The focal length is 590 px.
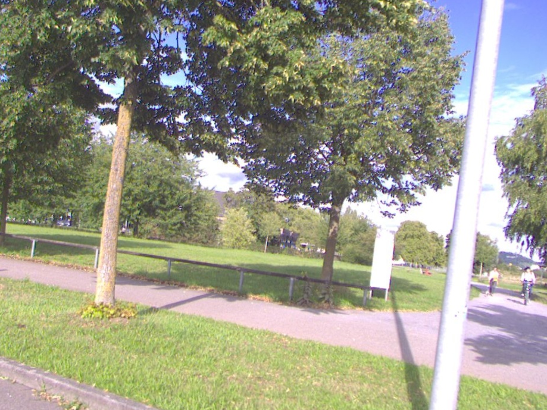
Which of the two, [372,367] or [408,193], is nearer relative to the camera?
[372,367]

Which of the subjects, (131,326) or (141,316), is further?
(141,316)

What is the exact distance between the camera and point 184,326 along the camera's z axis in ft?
27.5

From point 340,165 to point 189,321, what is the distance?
21.2ft

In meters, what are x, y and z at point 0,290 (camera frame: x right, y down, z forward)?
(-5.08, 1.51, 10.45)

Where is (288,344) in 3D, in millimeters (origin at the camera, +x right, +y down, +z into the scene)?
(215, 2019, 8773)

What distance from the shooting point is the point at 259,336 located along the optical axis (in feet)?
29.4

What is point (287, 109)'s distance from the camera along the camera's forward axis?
8.56m

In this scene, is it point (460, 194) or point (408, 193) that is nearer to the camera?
point (460, 194)

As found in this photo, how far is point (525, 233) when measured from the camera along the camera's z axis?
107ft

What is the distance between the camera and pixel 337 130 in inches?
574

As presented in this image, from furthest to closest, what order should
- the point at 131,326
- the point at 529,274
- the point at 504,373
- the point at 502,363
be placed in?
1. the point at 529,274
2. the point at 502,363
3. the point at 504,373
4. the point at 131,326

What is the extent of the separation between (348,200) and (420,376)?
346 inches

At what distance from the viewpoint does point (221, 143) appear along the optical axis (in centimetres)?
918

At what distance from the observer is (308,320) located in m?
11.5

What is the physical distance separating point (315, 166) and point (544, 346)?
7.31m

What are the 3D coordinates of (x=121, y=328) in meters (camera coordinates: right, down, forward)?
(-2.02, 1.57, 7.55)

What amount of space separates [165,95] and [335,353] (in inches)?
183

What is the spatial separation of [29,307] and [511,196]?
2686 cm

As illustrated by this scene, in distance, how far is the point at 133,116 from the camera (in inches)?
332

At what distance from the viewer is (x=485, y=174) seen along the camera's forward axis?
4.66m

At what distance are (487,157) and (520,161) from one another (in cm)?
3086

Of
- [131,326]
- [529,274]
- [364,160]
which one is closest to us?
[131,326]
